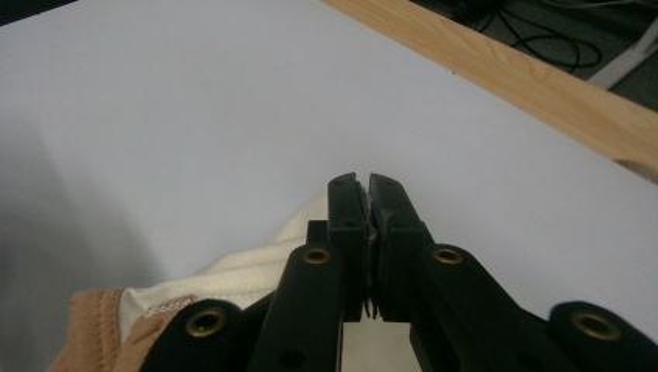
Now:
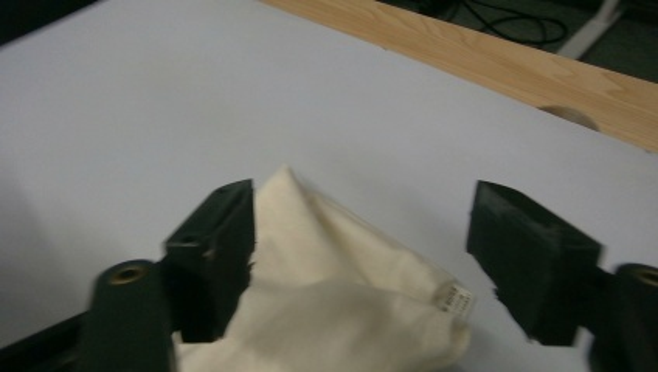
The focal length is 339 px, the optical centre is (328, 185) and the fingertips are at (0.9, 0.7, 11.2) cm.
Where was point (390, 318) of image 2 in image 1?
out of view
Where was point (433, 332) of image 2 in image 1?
out of view
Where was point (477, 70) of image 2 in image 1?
[546, 108]
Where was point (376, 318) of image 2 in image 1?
out of view
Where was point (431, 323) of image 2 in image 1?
out of view
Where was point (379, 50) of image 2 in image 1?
[447, 73]
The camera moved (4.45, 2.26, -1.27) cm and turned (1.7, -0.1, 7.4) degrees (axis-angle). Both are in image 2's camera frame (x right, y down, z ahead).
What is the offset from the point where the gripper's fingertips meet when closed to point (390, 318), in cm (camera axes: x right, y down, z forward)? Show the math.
In image 1: out of view, so can't triangulate
Estimated depth ~ 15.4 cm
Right of the camera = (x - centre x) * depth / focal length = (390 - 328) * 15.4 / 339 = 2.8 cm
Down from the camera = (y - centre y) * depth / focal length = (318 - 185) * 15.4 / 339 = 6.0 cm
Offset = (right, down, depth) - fingertips = (2.8, 6.0, 15.4) - (0.9, 0.7, 11.2) = (1.9, 5.3, 4.2) cm
Between the fingers? no
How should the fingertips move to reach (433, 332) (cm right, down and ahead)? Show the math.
In image 1: out of view, so can't triangulate
Estimated depth ~ 14.8 cm
Right of the camera = (x - centre x) * depth / focal length = (433 - 328) * 14.8 / 339 = 4.6 cm
Down from the camera = (y - centre y) * depth / focal length = (332 - 185) * 14.8 / 339 = 6.4 cm
Offset = (right, down, depth) - fingertips = (4.6, 6.4, 14.8) - (0.9, 0.7, 11.2) = (3.7, 5.7, 3.6) cm
Between the fingers? no
